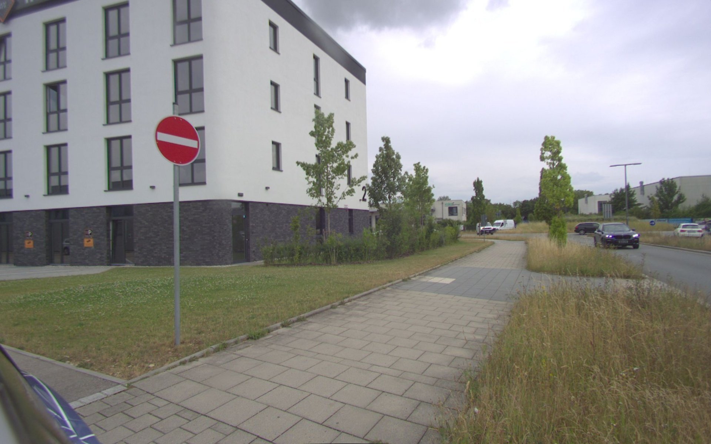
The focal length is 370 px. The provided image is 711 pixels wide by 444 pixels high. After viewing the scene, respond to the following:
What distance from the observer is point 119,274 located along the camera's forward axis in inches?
568

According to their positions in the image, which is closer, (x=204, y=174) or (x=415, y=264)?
(x=415, y=264)

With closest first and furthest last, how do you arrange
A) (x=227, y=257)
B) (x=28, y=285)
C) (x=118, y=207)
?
(x=28, y=285) < (x=227, y=257) < (x=118, y=207)

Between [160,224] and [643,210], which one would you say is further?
[643,210]

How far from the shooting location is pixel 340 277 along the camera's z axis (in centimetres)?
1014

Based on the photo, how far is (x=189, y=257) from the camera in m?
16.6

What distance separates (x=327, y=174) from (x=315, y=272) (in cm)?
479

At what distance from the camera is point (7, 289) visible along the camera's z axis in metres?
11.0

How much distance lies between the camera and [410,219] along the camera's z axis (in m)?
18.9

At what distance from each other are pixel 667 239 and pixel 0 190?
4086 centimetres

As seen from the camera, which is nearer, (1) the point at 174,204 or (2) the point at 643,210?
(1) the point at 174,204

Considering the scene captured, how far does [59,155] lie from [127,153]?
4301 millimetres

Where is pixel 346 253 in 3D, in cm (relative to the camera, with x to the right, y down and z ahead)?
(-13, 123, 1430)

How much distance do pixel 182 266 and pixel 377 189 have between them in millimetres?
10899

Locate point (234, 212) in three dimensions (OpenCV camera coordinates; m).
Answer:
(-5.41, -0.39, 17.27)

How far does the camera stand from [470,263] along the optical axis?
582 inches

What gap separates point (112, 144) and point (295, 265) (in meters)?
12.0

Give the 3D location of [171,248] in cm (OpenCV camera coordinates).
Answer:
(-817, 126, 1694)

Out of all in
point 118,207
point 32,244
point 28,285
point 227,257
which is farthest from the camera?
point 32,244

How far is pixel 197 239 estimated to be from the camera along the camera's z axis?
1654cm

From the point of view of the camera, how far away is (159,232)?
56.3ft

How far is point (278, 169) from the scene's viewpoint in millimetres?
20264

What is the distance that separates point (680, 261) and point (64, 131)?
2887cm
